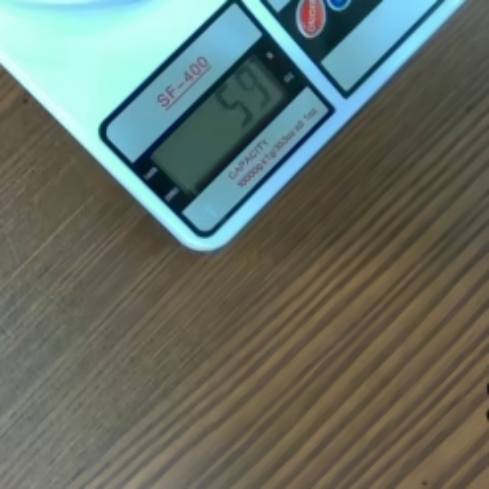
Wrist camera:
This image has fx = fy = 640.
> For this image, determine the depth of the grey display at [227, 117].
About 22.6 cm
> For this image, determine the depth of the scale at [202, 20].
About 22.0 cm
> The grey display at [227, 117] — how wide is it in reality?
About 2.0 cm
